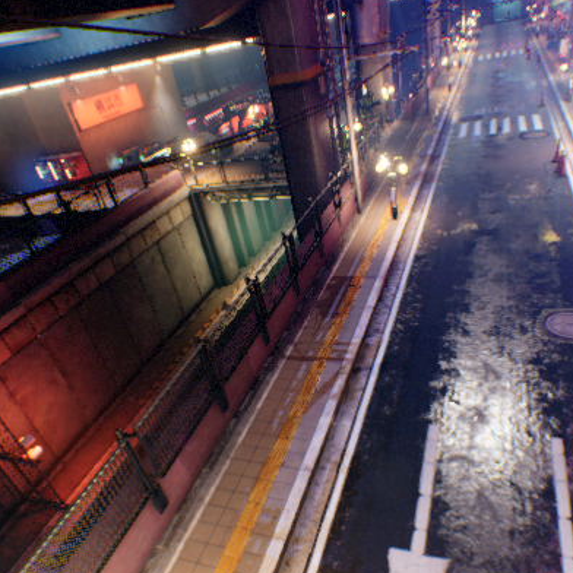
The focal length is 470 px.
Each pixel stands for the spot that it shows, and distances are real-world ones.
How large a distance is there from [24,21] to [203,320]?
22.5 meters

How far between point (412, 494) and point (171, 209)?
68.3ft

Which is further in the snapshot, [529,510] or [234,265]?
[234,265]

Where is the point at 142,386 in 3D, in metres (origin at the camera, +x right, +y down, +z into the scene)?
(-6.73, 4.78, 21.86)

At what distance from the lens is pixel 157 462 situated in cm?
731

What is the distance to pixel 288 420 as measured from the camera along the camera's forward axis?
9.50 metres

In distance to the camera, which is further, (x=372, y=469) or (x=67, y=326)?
(x=67, y=326)

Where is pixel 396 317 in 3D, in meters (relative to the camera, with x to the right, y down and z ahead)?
(2.96, 0.88, 12.34)

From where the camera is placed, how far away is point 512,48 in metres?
51.5

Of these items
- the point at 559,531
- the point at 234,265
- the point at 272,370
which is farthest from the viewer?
the point at 234,265

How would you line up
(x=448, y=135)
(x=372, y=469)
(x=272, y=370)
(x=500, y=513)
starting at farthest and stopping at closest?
(x=448, y=135)
(x=272, y=370)
(x=372, y=469)
(x=500, y=513)

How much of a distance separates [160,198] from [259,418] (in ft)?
57.9

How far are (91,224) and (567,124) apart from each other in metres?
23.0

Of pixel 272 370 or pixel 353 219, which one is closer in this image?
pixel 272 370

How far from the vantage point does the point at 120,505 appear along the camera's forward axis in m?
6.54

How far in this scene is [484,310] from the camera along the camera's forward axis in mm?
11838

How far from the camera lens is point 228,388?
9718mm

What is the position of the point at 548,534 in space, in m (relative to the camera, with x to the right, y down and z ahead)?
(3.96, 3.73, 6.55)

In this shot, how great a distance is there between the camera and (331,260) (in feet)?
50.9

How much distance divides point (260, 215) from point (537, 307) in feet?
78.6

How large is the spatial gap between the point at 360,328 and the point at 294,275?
227cm

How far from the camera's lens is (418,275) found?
46.1ft

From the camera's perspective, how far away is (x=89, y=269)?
20.1 metres
